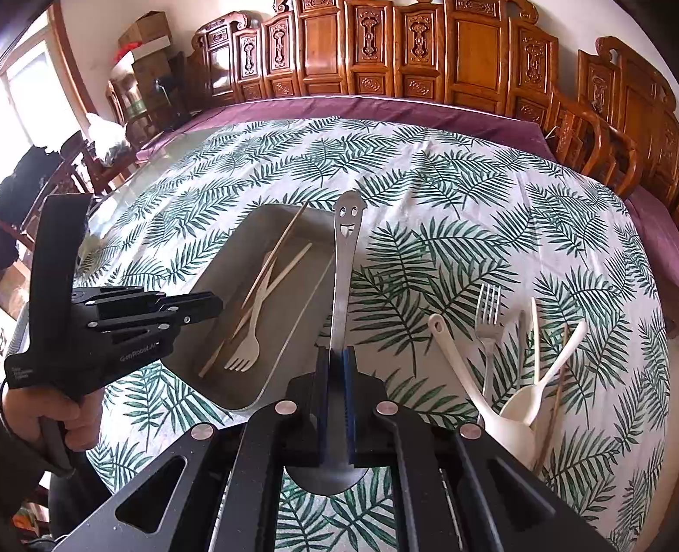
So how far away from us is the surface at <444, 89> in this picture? approx. 86.4 cm
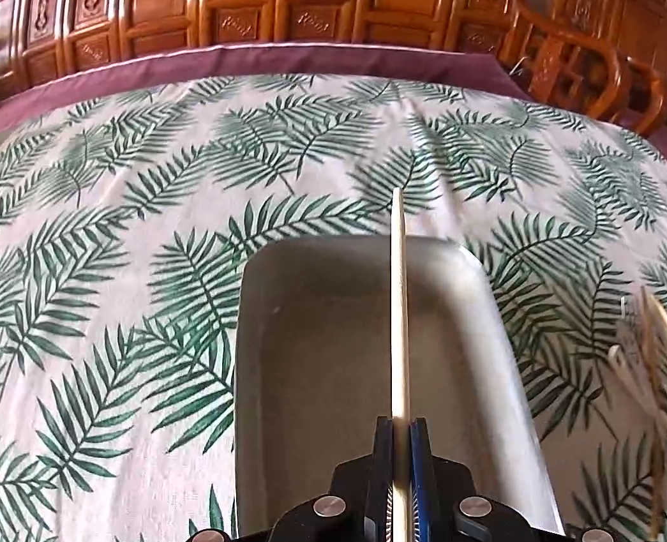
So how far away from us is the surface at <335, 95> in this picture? approx. 45.3 cm
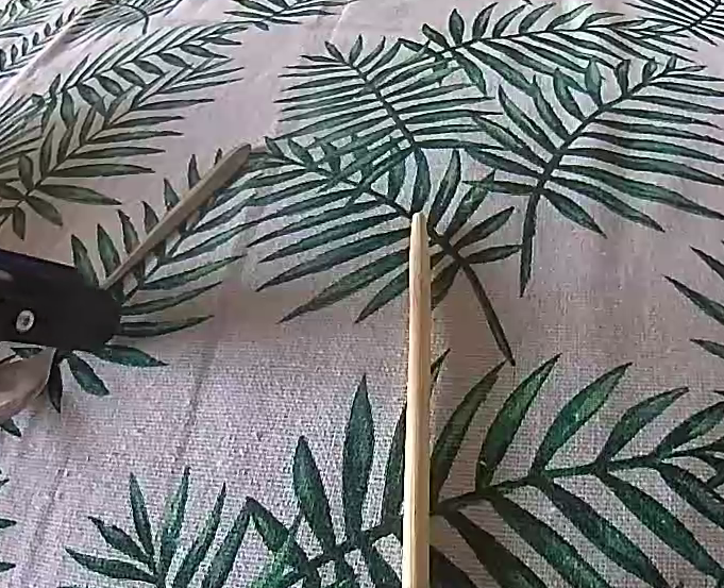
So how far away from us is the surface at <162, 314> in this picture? approx. 18.7 cm
